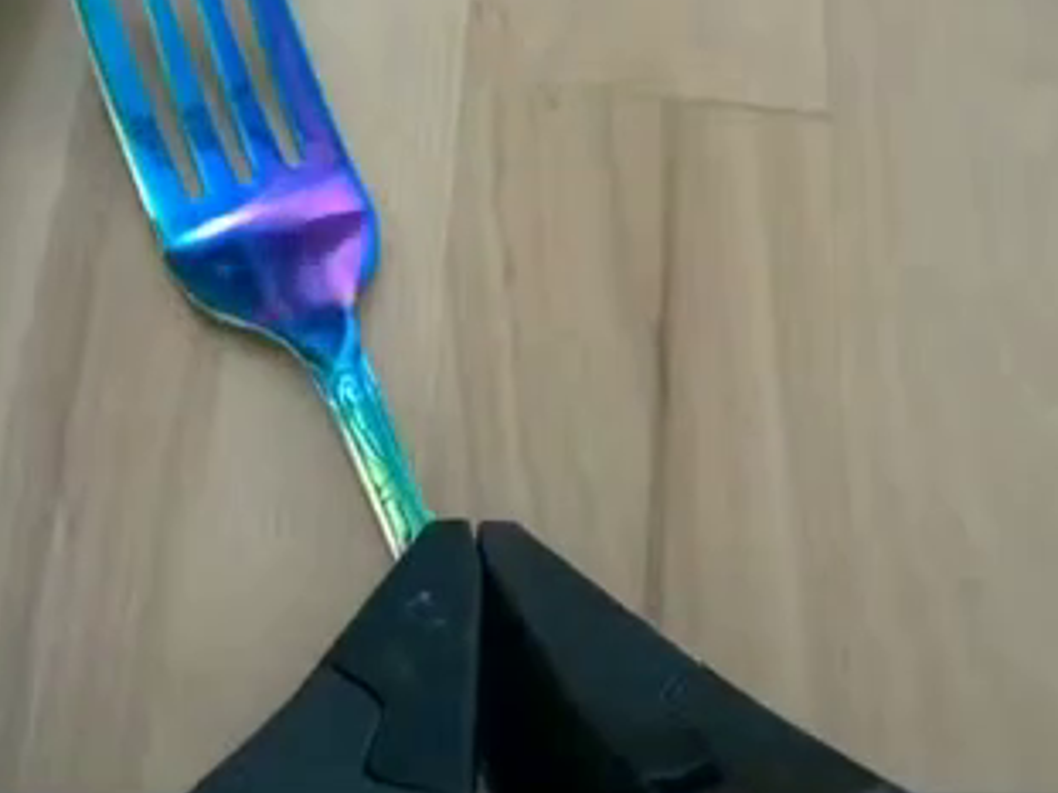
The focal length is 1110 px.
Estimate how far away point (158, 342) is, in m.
0.122
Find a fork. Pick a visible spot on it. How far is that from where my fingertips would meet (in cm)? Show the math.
Where the fingertips would meet: pixel (472, 592), depth ≈ 11.0 cm
Fork: pixel (233, 154), depth ≈ 12.6 cm
Ahead = object depth − fingertip depth = 12.6 − 11.0 = 1.6 cm
Right of the fingertips ≈ -2.6 cm
Down from the fingertips ≈ -4.7 cm
Distance = √(ahead² + right² + down²) = √(1.6² + (-2.6)² + (-4.7)²) = 5.6 cm
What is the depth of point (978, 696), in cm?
11.3
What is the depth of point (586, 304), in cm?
12.5
